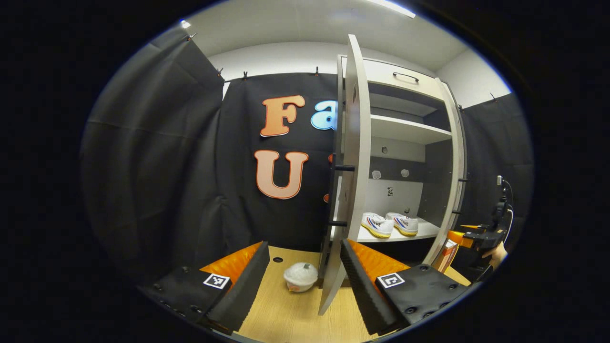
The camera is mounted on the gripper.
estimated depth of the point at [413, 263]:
446 mm
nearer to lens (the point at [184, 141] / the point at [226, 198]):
The point at [184, 141]
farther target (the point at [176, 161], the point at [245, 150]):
The point at [245, 150]
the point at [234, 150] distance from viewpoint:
863 mm
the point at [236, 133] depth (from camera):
862 mm
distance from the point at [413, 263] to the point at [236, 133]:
1275 mm
